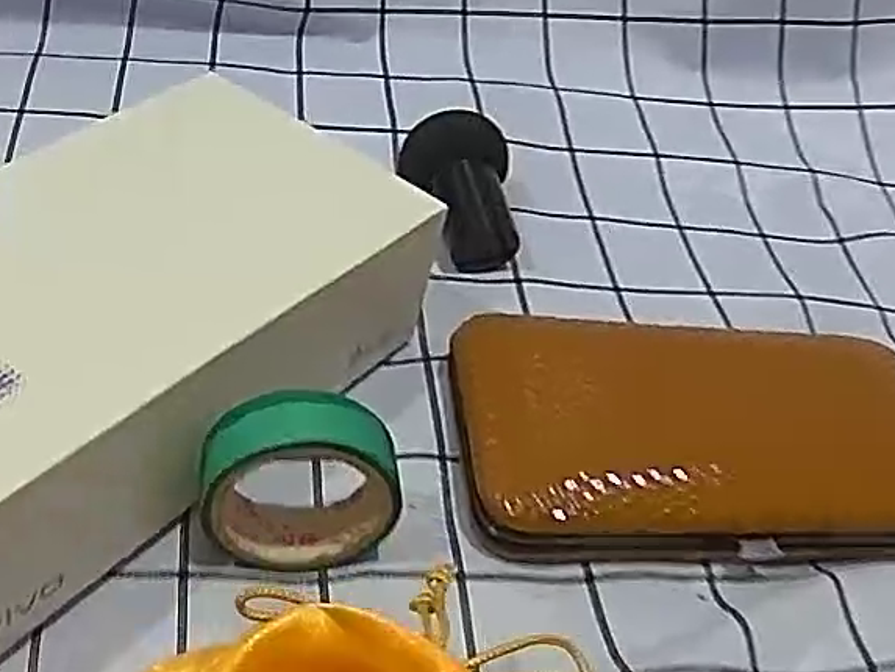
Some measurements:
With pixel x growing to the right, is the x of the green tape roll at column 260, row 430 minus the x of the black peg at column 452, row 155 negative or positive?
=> Negative.
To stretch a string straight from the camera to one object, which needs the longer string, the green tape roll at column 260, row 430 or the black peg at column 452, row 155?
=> The black peg.
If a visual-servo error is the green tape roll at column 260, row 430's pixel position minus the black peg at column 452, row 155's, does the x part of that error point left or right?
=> Left.
